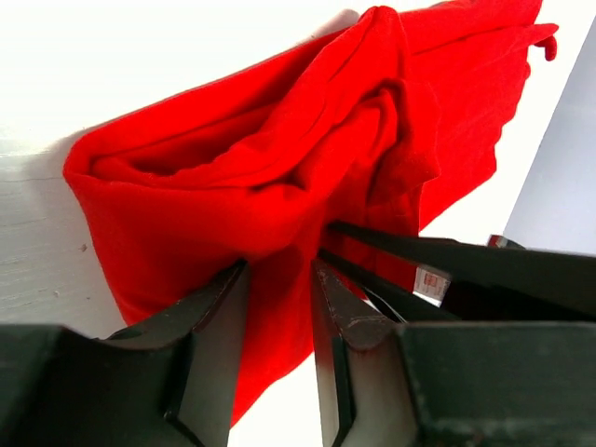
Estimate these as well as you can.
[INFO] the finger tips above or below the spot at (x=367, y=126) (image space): below
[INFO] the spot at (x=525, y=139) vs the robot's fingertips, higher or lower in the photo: higher
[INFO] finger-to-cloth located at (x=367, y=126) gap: 76mm
